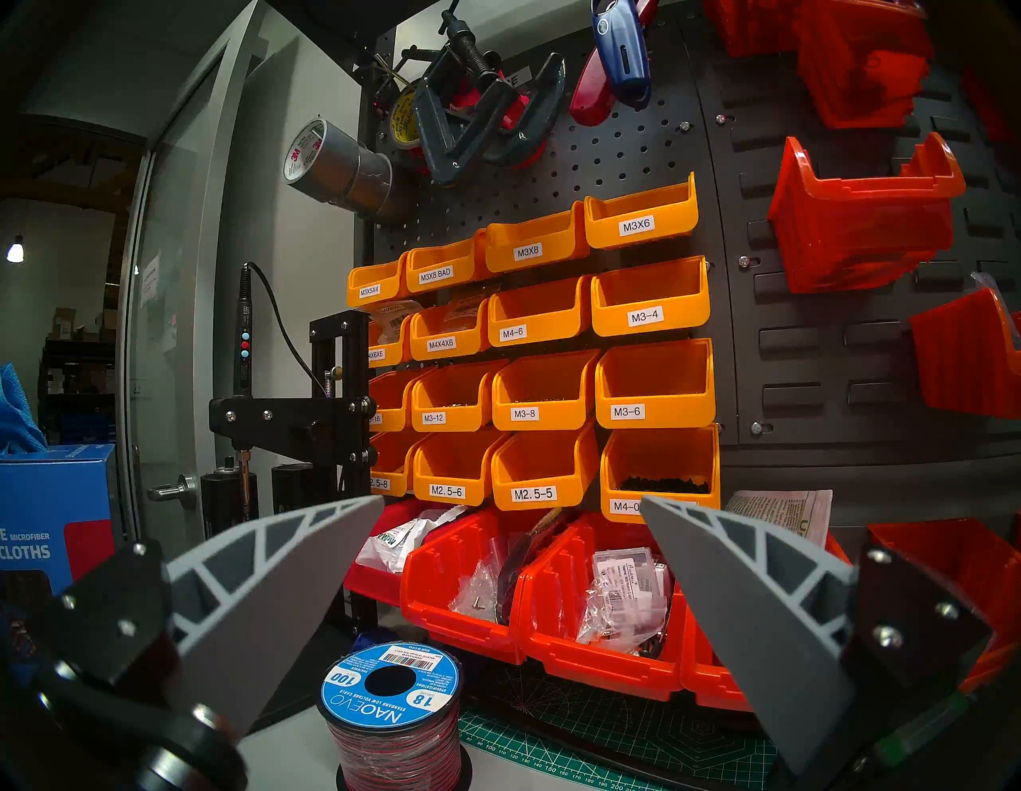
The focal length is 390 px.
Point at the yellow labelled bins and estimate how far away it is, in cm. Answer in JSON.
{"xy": [541, 387], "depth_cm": 40.3}
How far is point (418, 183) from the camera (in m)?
0.518
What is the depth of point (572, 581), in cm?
28.1
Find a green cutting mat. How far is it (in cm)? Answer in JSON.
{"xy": [541, 751], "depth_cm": 25.5}
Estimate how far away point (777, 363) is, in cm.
32.2
